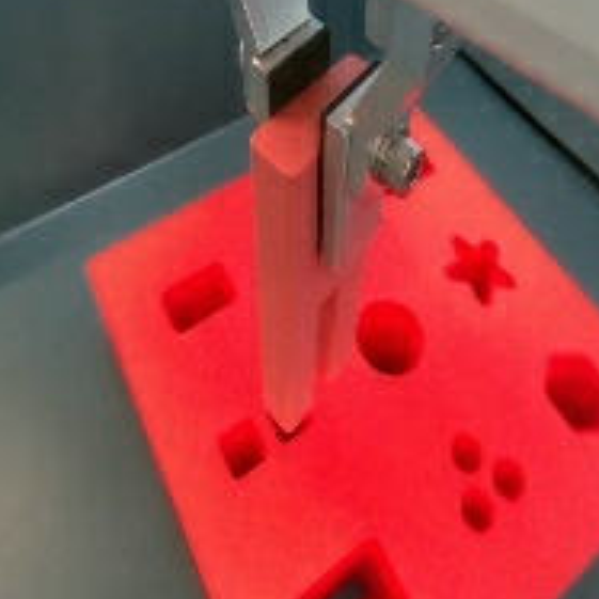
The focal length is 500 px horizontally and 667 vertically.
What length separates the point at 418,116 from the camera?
1.127ft

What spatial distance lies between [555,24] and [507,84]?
413mm

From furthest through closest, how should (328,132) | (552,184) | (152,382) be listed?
(552,184) → (152,382) → (328,132)

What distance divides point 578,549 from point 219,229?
0.213 m

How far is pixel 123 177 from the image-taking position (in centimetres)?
37.5

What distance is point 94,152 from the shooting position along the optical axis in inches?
14.01

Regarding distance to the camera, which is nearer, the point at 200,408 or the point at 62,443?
the point at 200,408

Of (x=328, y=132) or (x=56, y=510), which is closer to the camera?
(x=328, y=132)

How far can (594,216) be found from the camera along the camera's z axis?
14.96 inches

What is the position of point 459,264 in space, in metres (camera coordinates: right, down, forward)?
(0.092, -0.015, 0.289)

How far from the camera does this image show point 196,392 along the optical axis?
0.239 meters

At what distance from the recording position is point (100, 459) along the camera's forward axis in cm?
27.4

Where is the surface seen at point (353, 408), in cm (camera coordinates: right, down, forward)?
(2.6, 3.9, 23.9)

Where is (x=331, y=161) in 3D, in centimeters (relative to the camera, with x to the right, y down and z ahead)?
(0.8, -2.5, 12.4)

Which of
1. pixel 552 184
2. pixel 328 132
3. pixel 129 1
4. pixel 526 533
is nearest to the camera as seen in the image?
pixel 328 132

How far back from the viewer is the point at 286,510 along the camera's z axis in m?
0.215

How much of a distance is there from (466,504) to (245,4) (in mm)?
185

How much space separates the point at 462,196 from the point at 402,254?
0.185 ft

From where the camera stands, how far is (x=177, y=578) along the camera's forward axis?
0.248 meters

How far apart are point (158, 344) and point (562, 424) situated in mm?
200

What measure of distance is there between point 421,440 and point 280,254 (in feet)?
0.414

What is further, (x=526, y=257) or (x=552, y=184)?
(x=552, y=184)

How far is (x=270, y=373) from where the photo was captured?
18.0cm
